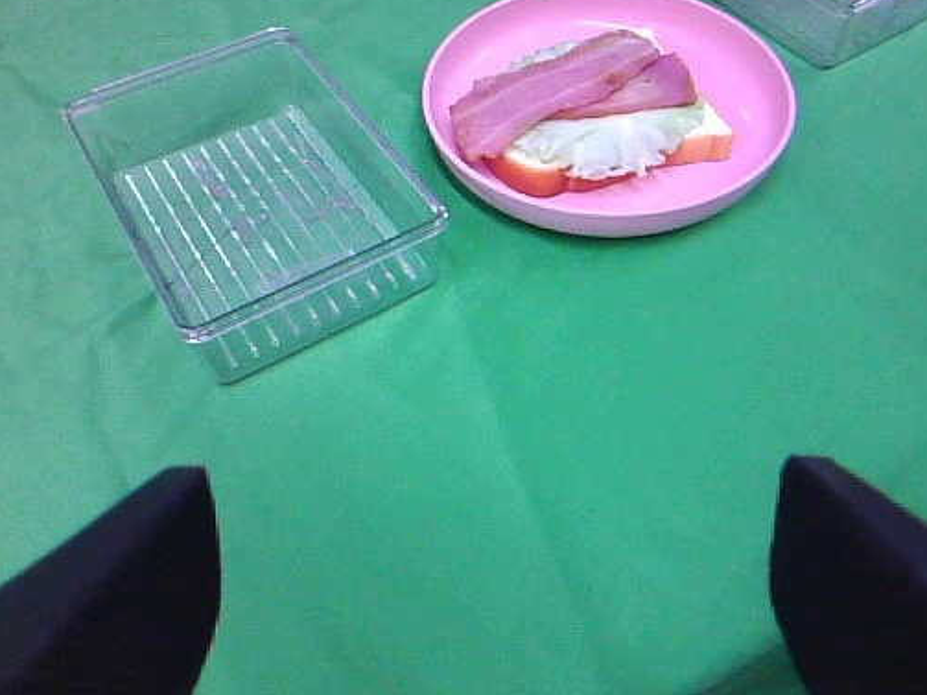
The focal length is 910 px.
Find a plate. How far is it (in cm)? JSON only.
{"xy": [739, 72], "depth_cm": 54.9}
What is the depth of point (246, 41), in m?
0.527
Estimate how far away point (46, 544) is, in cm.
37.9
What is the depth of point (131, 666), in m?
0.094
